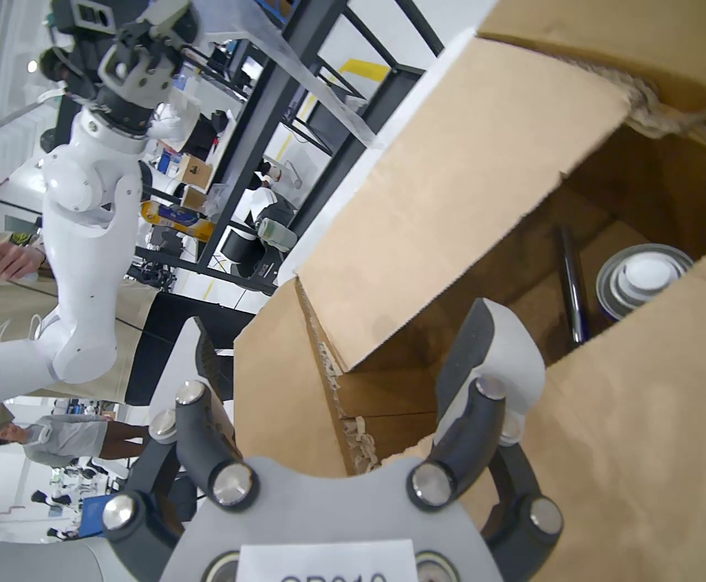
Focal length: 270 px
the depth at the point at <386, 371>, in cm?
The point at <386, 371> sits 24.4 cm from the camera.
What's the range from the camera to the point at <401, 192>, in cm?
The estimated depth of the point at <401, 192> from the camera is 19.3 cm.
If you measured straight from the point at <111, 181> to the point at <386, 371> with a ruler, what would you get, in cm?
From the point at <111, 181> to the point at <386, 371> it is 40.4 cm.
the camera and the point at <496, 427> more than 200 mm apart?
No
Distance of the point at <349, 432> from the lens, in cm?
Looking through the camera, the point at <349, 432> is about 17.8 cm away.
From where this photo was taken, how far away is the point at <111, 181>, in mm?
From the lens, the point at <111, 181> is about 321 mm away.
